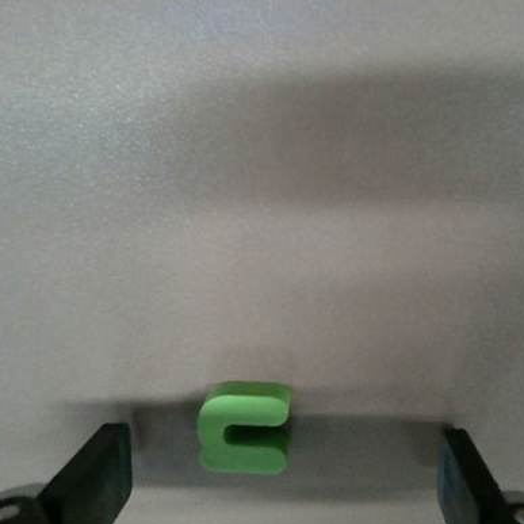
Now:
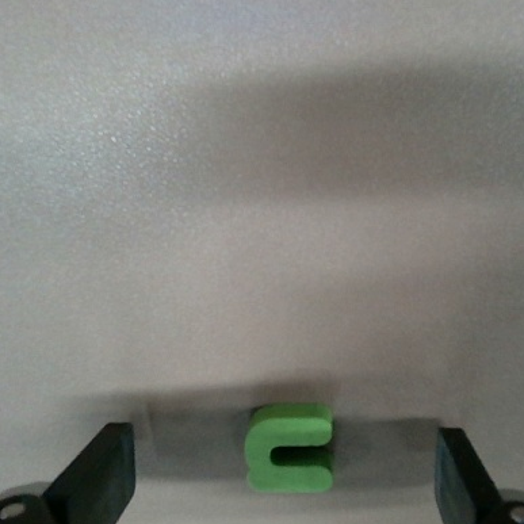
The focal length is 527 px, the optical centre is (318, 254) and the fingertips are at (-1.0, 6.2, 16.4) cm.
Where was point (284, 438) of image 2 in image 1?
[239, 415]
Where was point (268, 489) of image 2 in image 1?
[220, 468]
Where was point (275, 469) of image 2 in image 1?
[229, 448]
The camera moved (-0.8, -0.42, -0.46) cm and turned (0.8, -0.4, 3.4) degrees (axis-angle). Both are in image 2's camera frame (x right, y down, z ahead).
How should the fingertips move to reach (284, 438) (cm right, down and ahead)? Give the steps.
Match in image 1: (239, 415)
Lens distortion: small
With the camera's turn undone = (239, 415) rotated by (-0.8, 0.4, -3.4) degrees = (252, 427)
Shift in x = 252 - 284 = -32 px
Pixels from centre = 252 - 318 = -66 px
Depth = (focal length * move right - pixels from centre * move ahead) / shift = (527 * (-0.8) - (-66) * (-0.46)) / (-32) = (-421.6 - 30.36) / (-32) = -451.96 / (-32) = 14.1 cm
Right of the camera = (x - centre x) * depth / focal length = (284 - 318) * 14.1 / 527 = -0.9 cm
Down from the camera = (y - centre y) * depth / focal length = (438 - 254) * 14.1 / 527 = 4.9 cm
Offset = (right, down, depth) - fingertips = (-0.9, 4.9, 14.1) - (-1.0, 6.2, 16.4) = (0.1, -1.3, -2.3) cm
Would closing now pinch that exact spot? maybe
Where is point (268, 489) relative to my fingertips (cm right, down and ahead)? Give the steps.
Match in image 1: (220, 468)
Lens distortion: small
With the camera's turn undone = (220, 468) rotated by (-0.8, 0.4, -3.4) degrees = (236, 482)
Shift in x = 236 - 268 = -32 px
Pixels from centre = 236 - 318 = -82 px
Depth = (focal length * move right - pixels from centre * move ahead) / shift = (527 * (-0.8) - (-82) * (-0.46)) / (-32) = (-421.6 - 37.72) / (-32) = -459.32 / (-32) = 14.4 cm
Right of the camera = (x - centre x) * depth / focal length = (268 - 318) * 14.4 / 527 = -1.4 cm
Down from the camera = (y - centre y) * depth / focal length = (489 - 254) * 14.4 / 527 = 6.4 cm
Offset = (right, down, depth) - fingertips = (-1.4, 6.4, 14.4) - (-1.0, 6.2, 16.4) = (-0.4, 0.2, -2.0) cm
Would closing now pinch that exact spot? yes
